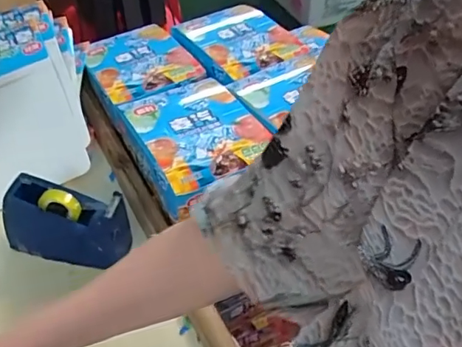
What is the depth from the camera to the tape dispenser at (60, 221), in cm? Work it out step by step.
Opposite edges: (2, 210), (132, 236)
True size parallel to the image plane ≈ 15.1 cm
Size in the image = √((132 - 2)² + (236 - 210)²) = 133 px
Focal length ≈ 490 px
Depth = focal length × true size / size in the image = 490 × 15.1 / 133 = 55.6 cm
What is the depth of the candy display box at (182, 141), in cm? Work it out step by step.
Opposite edges: (144, 177), (239, 100)
True size parallel to the image plane ≈ 16.7 cm
Size in the image = √((239 - 144)² + (177 - 100)²) = 122 px
Depth = focal length × true size / size in the image = 490 × 16.7 / 122 = 67.1 cm
